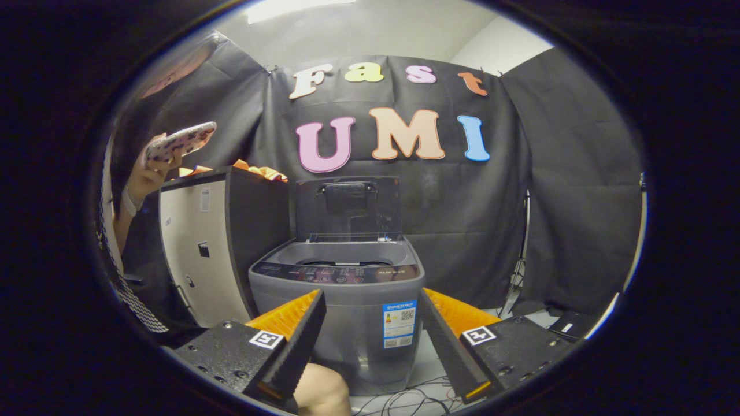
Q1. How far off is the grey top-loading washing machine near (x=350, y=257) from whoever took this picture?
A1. 56.5 cm or so.

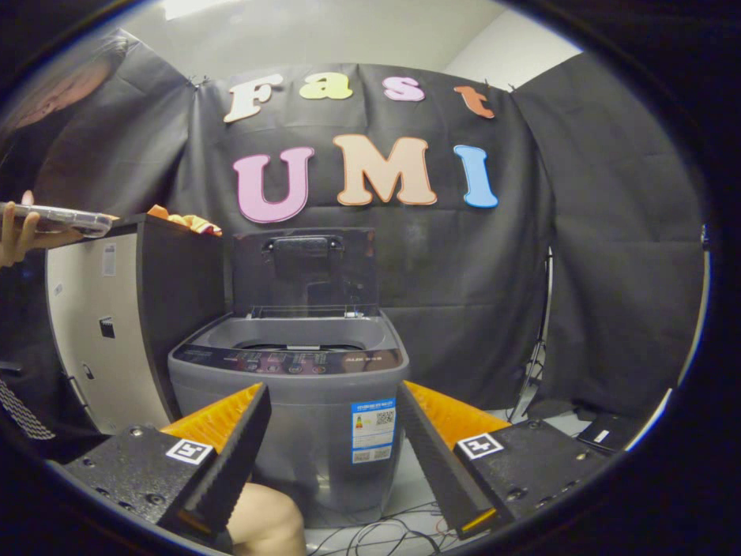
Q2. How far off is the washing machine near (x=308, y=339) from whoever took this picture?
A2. 56.6 cm or so.

